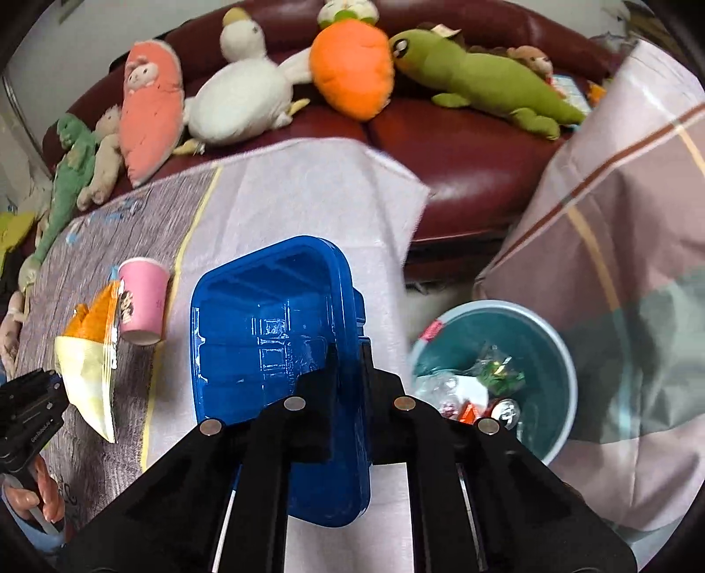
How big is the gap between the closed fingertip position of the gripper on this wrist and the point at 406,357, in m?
0.121

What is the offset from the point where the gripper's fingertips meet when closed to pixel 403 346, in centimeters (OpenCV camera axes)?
(4.9, 2.0, 11.0)

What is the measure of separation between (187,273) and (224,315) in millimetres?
184

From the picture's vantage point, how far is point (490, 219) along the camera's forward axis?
46.9cm

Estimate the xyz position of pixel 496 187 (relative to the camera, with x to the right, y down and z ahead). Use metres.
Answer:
(0.291, -0.191, 0.452)

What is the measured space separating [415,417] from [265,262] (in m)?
0.108

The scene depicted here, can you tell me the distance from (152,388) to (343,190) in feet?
1.114

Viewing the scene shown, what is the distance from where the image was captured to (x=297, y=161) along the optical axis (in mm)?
387

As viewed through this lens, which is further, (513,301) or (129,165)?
(129,165)

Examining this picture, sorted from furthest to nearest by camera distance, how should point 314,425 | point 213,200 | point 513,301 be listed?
point 213,200
point 513,301
point 314,425

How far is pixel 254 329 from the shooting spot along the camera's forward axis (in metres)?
0.175

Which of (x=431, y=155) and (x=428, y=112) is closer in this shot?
(x=431, y=155)

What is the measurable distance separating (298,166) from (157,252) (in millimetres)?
249

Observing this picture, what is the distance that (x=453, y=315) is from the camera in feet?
0.998

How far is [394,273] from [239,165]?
329 mm

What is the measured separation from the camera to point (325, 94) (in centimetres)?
61.8

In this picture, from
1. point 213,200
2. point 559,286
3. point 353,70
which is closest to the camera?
point 559,286

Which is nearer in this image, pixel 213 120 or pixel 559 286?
pixel 559 286

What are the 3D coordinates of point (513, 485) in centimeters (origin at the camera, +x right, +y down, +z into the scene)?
(3.9, 4.8, 4.1)

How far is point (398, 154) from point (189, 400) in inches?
21.85

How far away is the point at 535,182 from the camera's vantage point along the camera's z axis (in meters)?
0.441

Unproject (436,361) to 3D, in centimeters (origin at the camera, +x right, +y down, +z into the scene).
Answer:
(13.0, 11.5, 37.5)

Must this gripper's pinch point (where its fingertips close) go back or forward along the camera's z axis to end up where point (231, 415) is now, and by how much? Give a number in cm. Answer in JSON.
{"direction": "forward", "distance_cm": 2.0}

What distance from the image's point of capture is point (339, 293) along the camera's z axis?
0.114m

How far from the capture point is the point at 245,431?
0.070 m

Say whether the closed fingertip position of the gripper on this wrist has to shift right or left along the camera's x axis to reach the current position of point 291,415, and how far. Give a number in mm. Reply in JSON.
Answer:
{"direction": "left", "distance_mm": 18}

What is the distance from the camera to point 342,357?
0.346 feet
